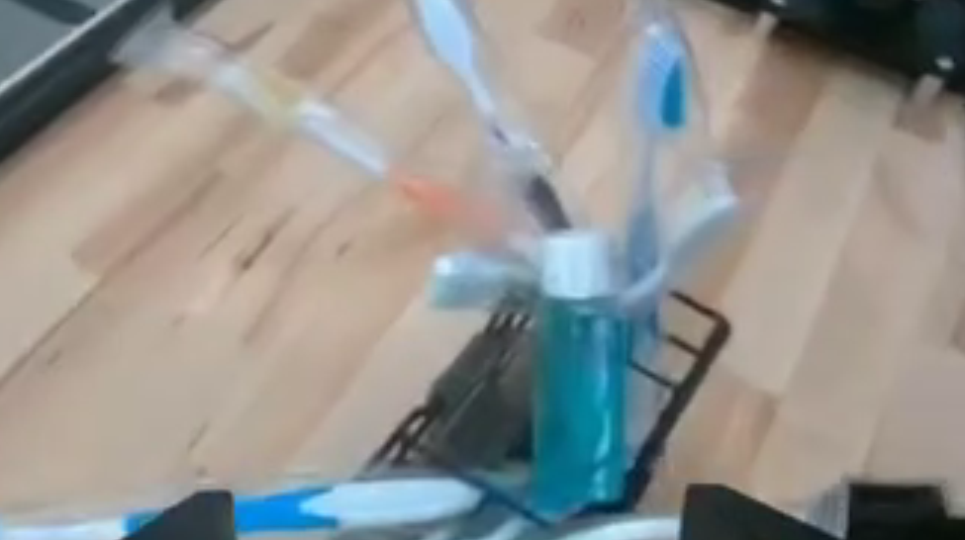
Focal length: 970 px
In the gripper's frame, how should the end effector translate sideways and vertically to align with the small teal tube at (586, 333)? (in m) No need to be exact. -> It's 0.06 m to the right and 0.05 m down in the gripper's frame.
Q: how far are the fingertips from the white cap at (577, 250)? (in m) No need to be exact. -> It's 0.22 m.
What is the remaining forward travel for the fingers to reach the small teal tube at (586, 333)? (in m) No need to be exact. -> Approx. 0.20 m.
